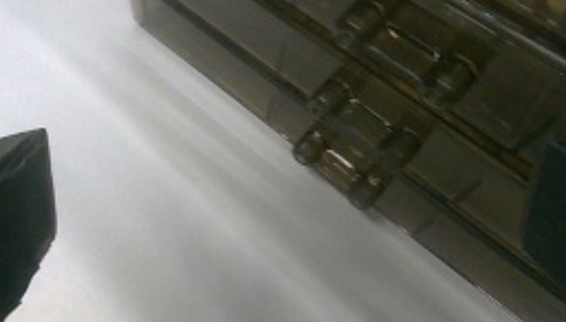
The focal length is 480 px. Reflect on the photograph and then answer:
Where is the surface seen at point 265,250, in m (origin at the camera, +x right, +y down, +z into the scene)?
(-0.007, 0.033, 0.181)

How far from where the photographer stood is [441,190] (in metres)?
0.156

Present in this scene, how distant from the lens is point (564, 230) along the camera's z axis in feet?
0.279

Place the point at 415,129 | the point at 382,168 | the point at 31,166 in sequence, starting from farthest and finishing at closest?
the point at 382,168, the point at 415,129, the point at 31,166

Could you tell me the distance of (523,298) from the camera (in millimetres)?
172

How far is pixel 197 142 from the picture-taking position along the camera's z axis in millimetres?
196

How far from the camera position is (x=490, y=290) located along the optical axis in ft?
0.593

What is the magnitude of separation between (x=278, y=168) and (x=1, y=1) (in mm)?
156

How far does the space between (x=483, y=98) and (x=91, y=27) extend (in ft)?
0.566

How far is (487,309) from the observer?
183 millimetres

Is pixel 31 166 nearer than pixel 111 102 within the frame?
Yes

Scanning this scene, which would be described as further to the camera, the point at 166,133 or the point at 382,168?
the point at 166,133

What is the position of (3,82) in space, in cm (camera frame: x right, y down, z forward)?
(-12.2, -3.4, 19.5)

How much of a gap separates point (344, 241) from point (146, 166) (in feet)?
0.270

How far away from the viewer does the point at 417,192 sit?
16.5 cm

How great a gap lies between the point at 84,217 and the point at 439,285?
5.26 inches

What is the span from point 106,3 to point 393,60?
0.506 feet

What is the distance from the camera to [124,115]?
0.644 feet

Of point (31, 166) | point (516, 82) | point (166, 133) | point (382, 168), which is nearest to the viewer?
point (31, 166)

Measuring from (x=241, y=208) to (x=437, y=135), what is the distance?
8.0 cm

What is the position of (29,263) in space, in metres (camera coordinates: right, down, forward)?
(-0.041, 0.017, 0.075)

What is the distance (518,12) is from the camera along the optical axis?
0.341 feet

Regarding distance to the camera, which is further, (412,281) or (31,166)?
(412,281)
